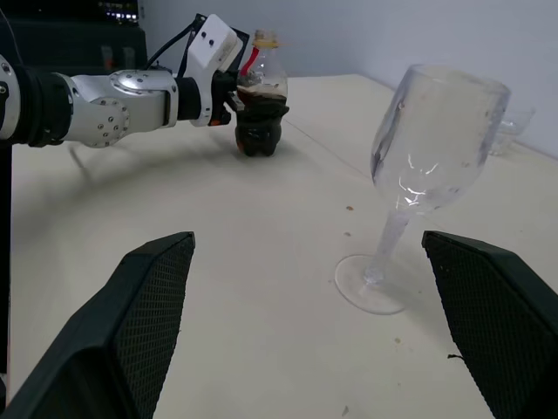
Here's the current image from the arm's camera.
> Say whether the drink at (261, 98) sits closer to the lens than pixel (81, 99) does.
no
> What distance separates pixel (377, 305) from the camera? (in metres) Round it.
0.29m
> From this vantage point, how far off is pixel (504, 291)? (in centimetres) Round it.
7cm
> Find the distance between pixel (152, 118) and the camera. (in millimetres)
370mm
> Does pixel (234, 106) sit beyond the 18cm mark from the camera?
yes
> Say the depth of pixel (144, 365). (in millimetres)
66mm
